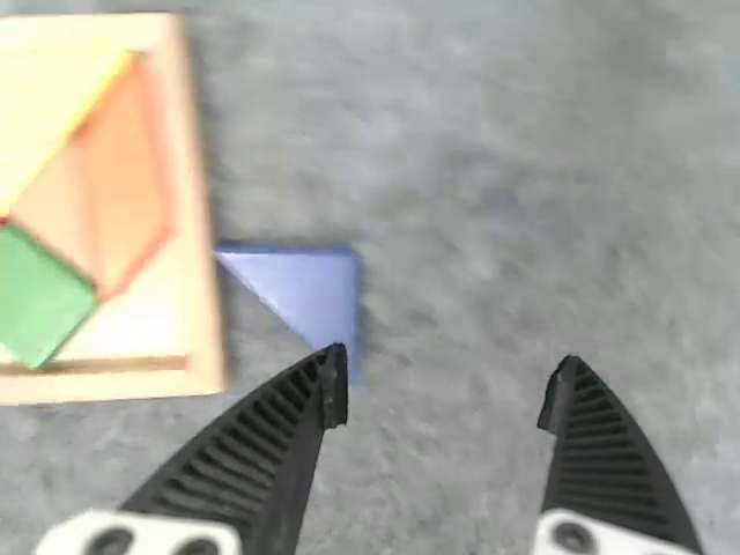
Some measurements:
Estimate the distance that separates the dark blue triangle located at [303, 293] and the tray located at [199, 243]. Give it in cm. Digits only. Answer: 3.8
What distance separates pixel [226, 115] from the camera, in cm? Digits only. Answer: 17.5
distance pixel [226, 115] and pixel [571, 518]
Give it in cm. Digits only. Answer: 15.3
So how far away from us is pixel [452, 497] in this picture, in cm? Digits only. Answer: 20.6
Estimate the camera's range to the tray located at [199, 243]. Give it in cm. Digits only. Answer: 17.4
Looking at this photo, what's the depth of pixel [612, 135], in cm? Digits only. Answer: 18.2
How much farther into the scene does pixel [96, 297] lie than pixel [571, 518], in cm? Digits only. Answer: 10.1
